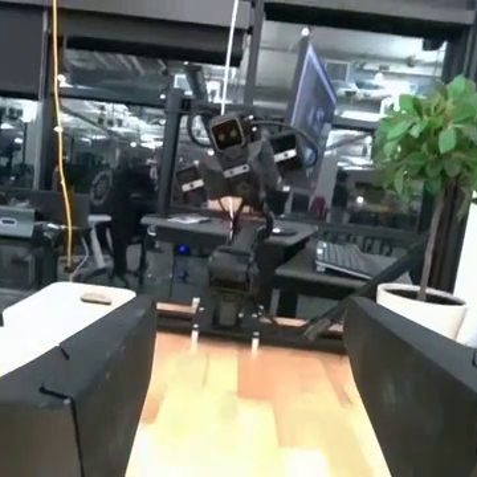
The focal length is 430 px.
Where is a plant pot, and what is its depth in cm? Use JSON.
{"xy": [439, 313], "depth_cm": 62.4}
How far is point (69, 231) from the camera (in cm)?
233.4
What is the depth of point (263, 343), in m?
0.767
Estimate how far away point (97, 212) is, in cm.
293.1
